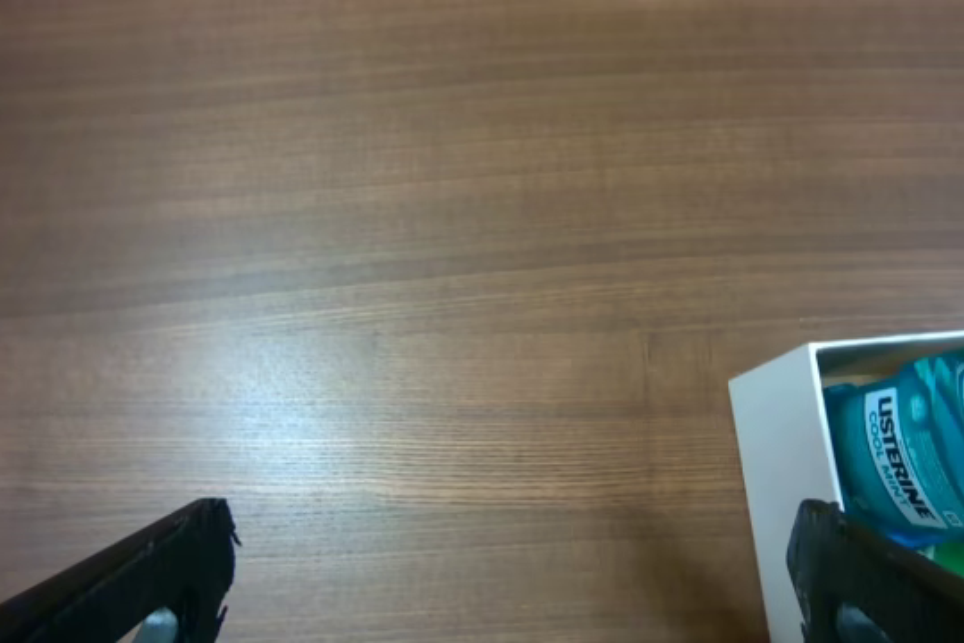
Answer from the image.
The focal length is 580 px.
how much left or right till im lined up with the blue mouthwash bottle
0.158 meters right
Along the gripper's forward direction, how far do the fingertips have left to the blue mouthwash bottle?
about 0.092 meters
